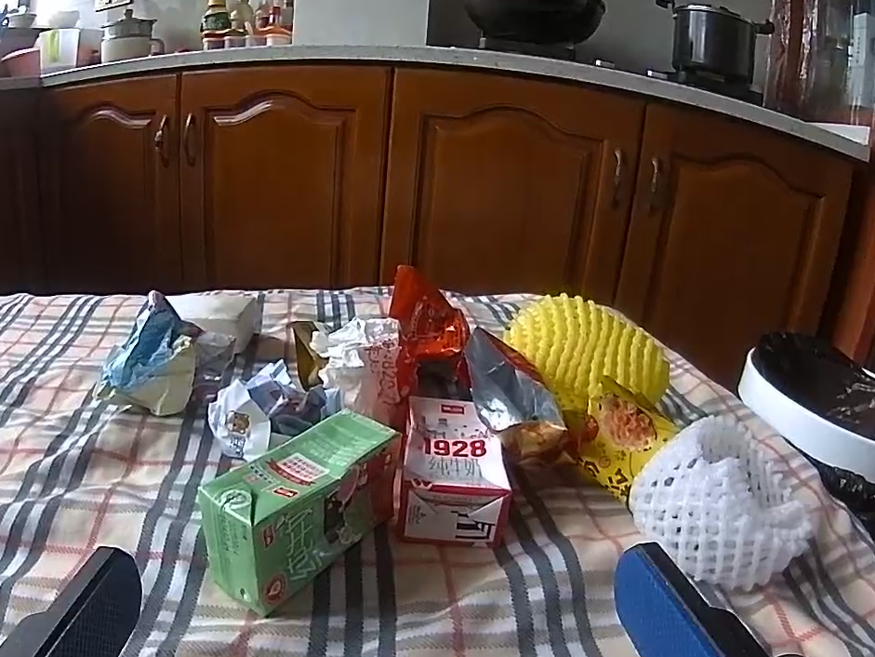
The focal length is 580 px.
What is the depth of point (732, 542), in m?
0.185
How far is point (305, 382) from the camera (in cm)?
33.8
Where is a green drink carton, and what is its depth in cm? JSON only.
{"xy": [293, 516], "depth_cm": 19.5}
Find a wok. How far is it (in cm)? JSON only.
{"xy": [521, 5], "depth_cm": 97.6}
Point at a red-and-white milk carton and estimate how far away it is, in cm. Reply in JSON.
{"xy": [451, 479], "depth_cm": 23.2}
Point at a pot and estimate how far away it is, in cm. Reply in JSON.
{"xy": [711, 37], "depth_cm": 90.3}
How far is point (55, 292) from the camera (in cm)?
138.1
